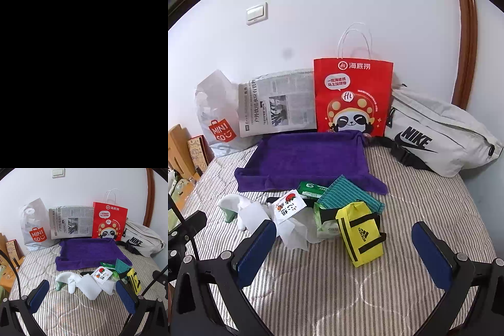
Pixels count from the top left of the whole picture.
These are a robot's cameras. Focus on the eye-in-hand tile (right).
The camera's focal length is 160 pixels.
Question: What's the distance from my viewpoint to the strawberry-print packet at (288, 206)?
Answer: Around 292 millimeters

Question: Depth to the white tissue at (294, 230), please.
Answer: Around 257 millimeters

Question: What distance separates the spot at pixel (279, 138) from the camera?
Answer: Around 513 millimeters

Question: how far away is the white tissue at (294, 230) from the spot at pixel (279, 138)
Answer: Around 352 millimeters

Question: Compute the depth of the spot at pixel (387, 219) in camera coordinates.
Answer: Around 308 millimeters

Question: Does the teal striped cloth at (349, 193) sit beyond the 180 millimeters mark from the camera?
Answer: Yes

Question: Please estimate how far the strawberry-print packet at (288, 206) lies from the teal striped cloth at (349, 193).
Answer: Around 123 millimeters

